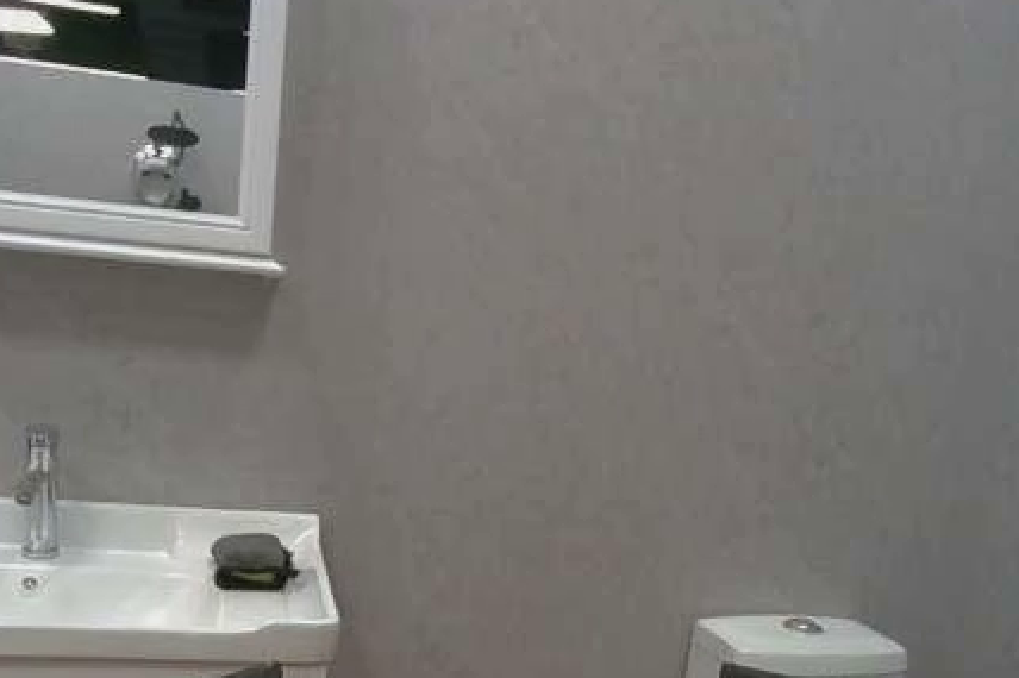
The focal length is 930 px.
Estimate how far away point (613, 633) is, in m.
1.612
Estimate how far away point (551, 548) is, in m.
1.562
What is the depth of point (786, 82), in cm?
152.5
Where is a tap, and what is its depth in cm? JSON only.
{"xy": [36, 486], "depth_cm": 127.8}
